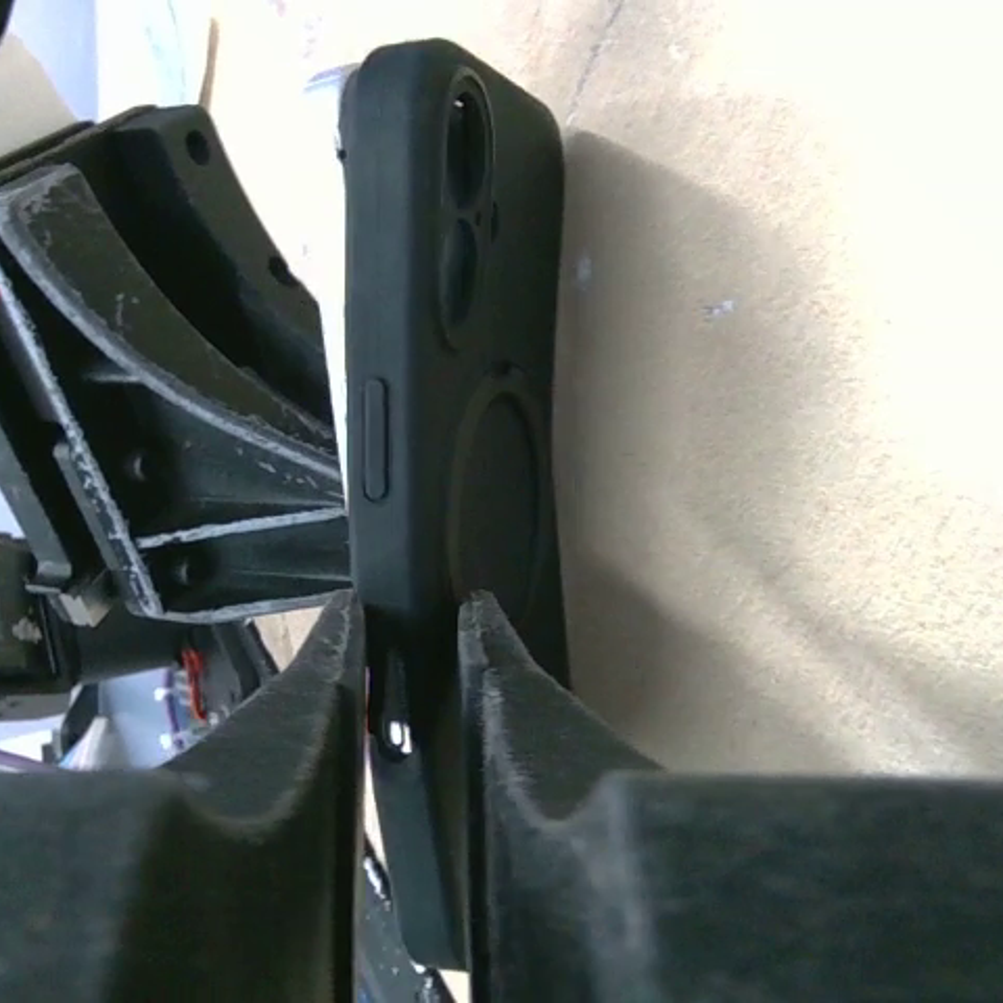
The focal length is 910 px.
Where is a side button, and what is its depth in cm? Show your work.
Location: (372, 385)
Endpoints: (375, 379), (375, 500)
Size in the image = 500 - 379 = 121 px
Physical size: about 1.8 cm
Depth = focal length * physical size / size in the image = 910 * 1.8 / 121 = 13.5 cm
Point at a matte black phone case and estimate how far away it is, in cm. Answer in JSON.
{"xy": [448, 134], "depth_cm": 12.9}
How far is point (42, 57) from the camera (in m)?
0.55
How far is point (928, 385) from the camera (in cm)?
12.4
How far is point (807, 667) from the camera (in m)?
0.15
